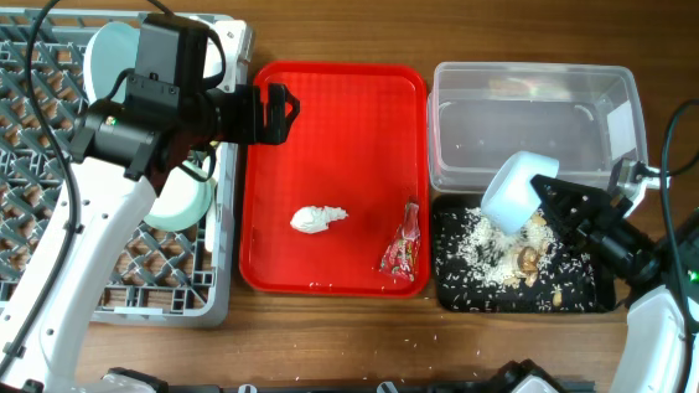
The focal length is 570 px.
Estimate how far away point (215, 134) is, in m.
0.595
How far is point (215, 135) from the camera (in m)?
0.597
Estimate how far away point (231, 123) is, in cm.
60.9
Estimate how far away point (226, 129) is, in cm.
60.7
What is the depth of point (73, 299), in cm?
41.5
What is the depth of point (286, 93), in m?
0.621
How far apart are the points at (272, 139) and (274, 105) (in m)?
0.037
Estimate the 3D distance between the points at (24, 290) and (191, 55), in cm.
24.5
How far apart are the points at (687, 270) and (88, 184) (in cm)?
56.9
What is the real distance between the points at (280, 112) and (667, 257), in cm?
43.1
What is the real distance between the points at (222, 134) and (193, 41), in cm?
12.2
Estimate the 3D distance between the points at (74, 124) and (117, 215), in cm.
9.9
